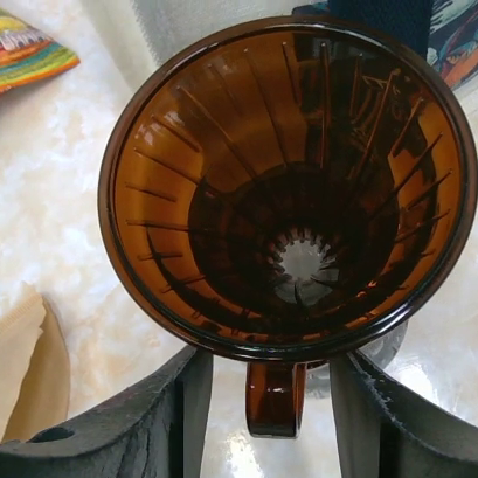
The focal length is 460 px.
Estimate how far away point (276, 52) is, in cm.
13.7
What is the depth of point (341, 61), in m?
0.136
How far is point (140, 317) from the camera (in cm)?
29.9
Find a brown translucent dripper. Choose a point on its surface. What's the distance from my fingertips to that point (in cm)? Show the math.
Where the fingertips would meet: pixel (271, 346), depth ≈ 14.9 cm
Brown translucent dripper: pixel (289, 188), depth ≈ 17.9 cm
Forward = object depth − fingertip depth = 17.9 − 14.9 = 3.0 cm
Right of the fingertips ≈ 0.6 cm
Down from the fingertips ≈ -5.7 cm
Distance = √(forward² + right² + down²) = √(3.0² + 0.6² + (-5.7)²) = 6.5 cm
